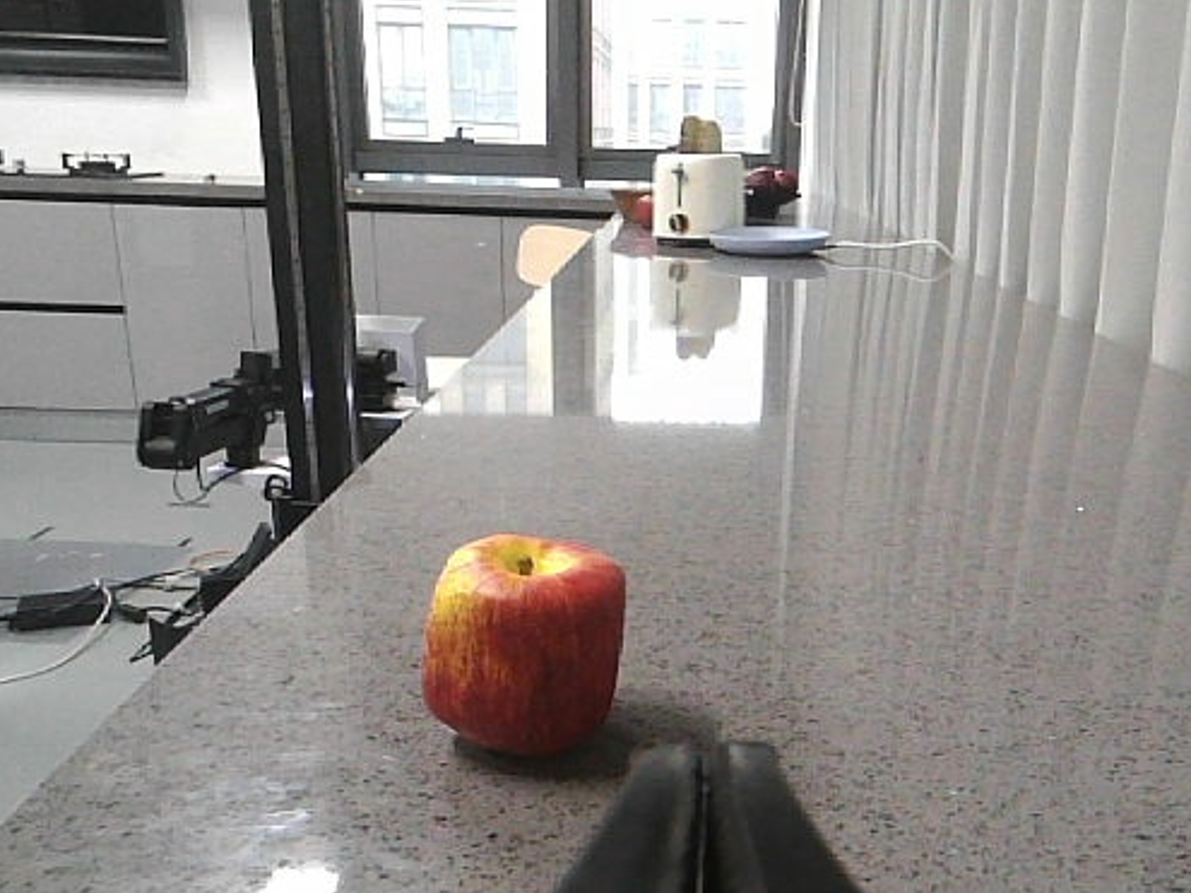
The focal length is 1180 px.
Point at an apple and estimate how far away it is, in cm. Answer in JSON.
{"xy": [525, 624], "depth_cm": 36.8}
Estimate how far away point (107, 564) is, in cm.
302.4
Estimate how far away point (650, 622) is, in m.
0.517
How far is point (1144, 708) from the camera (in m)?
0.447
